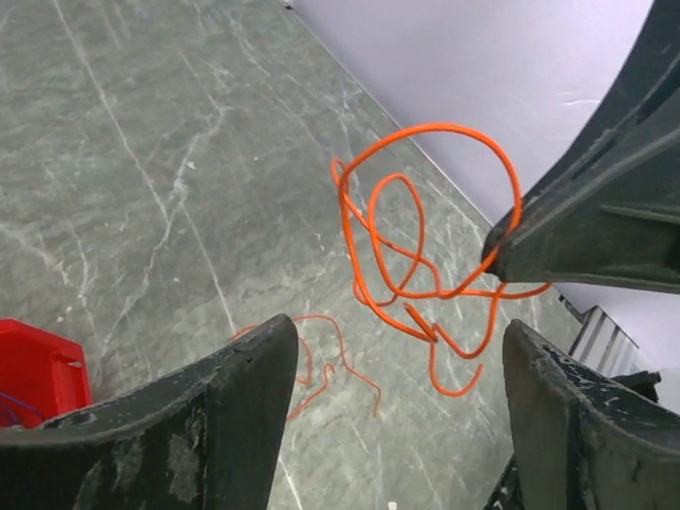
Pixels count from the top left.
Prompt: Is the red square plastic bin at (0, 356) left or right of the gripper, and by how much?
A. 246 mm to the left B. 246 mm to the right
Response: A

